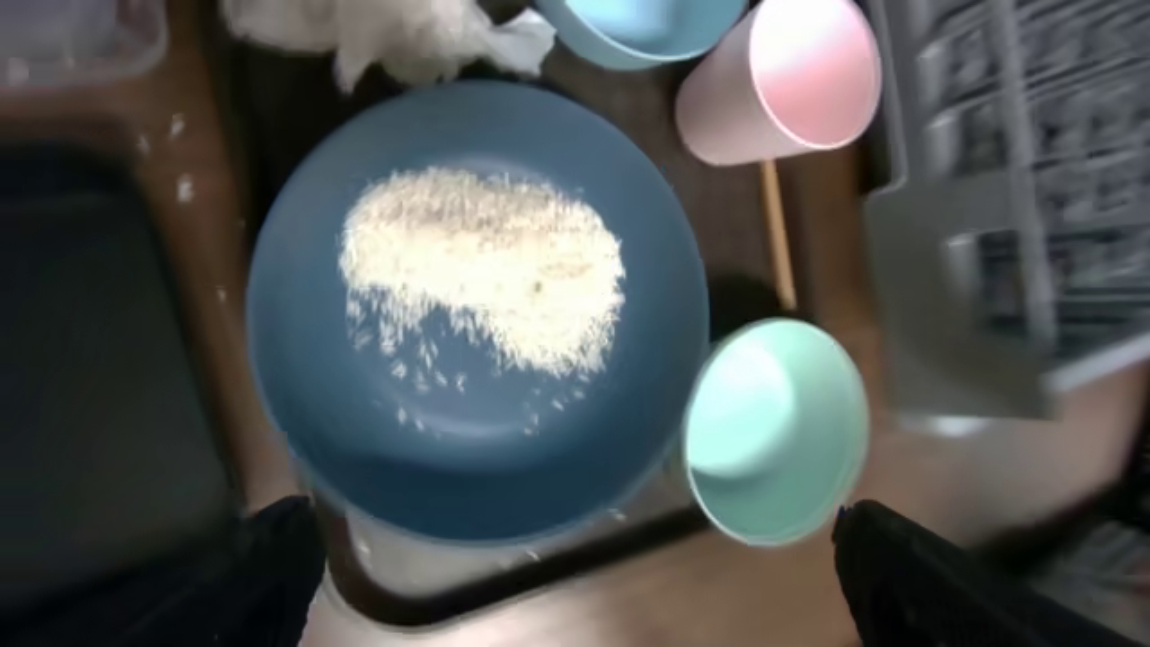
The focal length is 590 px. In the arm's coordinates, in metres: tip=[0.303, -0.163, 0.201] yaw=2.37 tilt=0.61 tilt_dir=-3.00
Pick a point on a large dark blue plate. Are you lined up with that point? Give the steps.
Large dark blue plate: at (460, 478)
Spot straight below the gripper: (412, 398)
Gap right in the picture ≈ 0.021 m
Gap up in the picture ≈ -0.038 m
Picture right, in the arm's axes = (cos(yaw), sin(yaw)) = (cos(2.37), sin(2.37)) = (-0.717, 0.697)
Picture up, in the arm's axes = (-sin(yaw), cos(yaw)) = (-0.697, -0.717)
Move = gap right × picture right + gap up × picture up = 0.021 × (-0.717, 0.697) + (-0.038) × (-0.697, -0.717) = (0.011, 0.042) m
Target = tip + move = (0.303, -0.163) + (0.011, 0.042) = (0.314, -0.121) m
Distance to move = √(0.011² + 0.042²) = 0.043 m
Lined up (within 0.02 m)? 0.043 ≥ 0.02, so no
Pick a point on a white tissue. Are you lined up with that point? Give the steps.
White tissue: at (424, 36)
Spot straight below the gripper: (412, 398)
Gap right in the picture ≈ -0.001 m
Gap up in the picture ≈ 0.165 m
Picture right, in the arm's axes = (cos(yaw), sin(yaw)) = (cos(2.37), sin(2.37)) = (-0.717, 0.697)
Picture up, in the arm's axes = (-sin(yaw), cos(yaw)) = (-0.697, -0.717)
Move = gap right × picture right + gap up × picture up = -0.001 × (-0.717, 0.697) + 0.165 × (-0.697, -0.717) = (-0.114, -0.119) m
Target = tip + move = (0.303, -0.163) + (-0.114, -0.119) = (0.189, -0.282) m
Distance to move = √((-0.114)² + (-0.119)²) = 0.165 m
Lined up (within 0.02 m)? 0.165 ≥ 0.02, so no
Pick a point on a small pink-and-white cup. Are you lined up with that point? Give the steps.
Small pink-and-white cup: at (780, 92)
Spot straight below the gripper: (412, 398)
Gap right in the picture ≈ 0.175 m
Gap up in the picture ≈ 0.157 m
Picture right, in the arm's axes = (cos(yaw), sin(yaw)) = (cos(2.37), sin(2.37)) = (-0.717, 0.697)
Picture up, in the arm's axes = (-sin(yaw), cos(yaw)) = (-0.697, -0.717)
Move = gap right × picture right + gap up × picture up = 0.175 × (-0.717, 0.697) + 0.157 × (-0.697, -0.717) = (-0.235, 0.009) m
Target = tip + move = (0.303, -0.163) + (-0.235, 0.009) = (0.068, -0.154) m
Distance to move = √((-0.235)² + 0.009²) = 0.235 m
Lined up (within 0.02 m)? 0.235 ≥ 0.02, so no
